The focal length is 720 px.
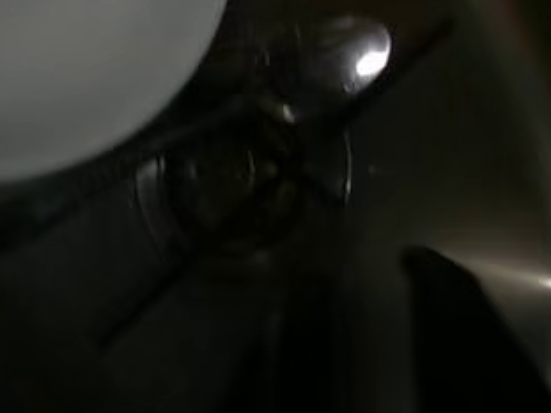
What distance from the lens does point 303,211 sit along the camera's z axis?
0.33 metres

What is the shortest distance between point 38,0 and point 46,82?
0.89 inches

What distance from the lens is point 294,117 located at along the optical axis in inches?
12.37

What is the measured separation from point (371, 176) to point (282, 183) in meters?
0.05

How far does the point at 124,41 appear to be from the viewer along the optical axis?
0.21 meters

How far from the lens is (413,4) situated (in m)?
0.33

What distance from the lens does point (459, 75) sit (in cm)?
35.7

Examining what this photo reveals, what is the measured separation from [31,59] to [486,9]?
0.24 m

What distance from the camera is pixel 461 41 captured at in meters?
0.35

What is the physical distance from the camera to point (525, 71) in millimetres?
366

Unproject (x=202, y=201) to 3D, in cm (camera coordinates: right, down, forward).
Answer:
(-3.0, -0.3, 30.7)

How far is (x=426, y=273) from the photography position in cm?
9.3

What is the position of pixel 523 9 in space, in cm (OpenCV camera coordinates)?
(12.5, -9.9, 34.7)

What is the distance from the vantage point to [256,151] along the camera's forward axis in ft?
1.03

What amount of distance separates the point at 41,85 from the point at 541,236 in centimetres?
30.1

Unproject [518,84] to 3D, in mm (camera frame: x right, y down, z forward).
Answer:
(130, -65, 371)
